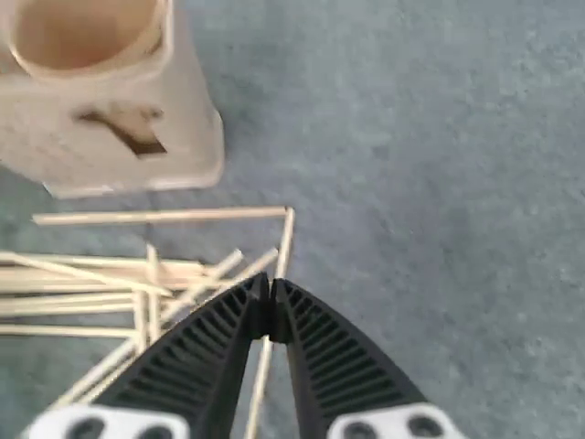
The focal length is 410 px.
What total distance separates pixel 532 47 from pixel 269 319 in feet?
1.190

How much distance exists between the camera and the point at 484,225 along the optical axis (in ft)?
1.048

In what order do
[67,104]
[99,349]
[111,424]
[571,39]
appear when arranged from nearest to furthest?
1. [111,424]
2. [67,104]
3. [99,349]
4. [571,39]

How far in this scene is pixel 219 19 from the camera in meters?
0.371

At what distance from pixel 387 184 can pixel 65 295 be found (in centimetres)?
26.2

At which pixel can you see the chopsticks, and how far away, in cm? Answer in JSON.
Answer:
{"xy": [284, 243], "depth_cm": 31.9}

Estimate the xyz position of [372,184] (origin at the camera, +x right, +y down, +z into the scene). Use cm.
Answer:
(6.7, -2.4, 33.0)

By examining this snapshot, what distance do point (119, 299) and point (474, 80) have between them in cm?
33.5

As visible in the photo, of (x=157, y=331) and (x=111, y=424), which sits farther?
(x=157, y=331)

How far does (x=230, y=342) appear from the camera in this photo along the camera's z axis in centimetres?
9.9

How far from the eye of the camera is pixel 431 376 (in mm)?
295

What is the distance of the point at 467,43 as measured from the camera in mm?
360

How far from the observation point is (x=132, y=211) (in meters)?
0.330

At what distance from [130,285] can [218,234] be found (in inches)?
2.95

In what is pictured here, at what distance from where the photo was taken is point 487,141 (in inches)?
13.22

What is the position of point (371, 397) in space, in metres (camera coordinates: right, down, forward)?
(0.016, 0.036, 0.082)

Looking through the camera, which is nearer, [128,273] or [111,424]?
[111,424]

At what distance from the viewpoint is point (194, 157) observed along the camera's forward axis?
0.307 m
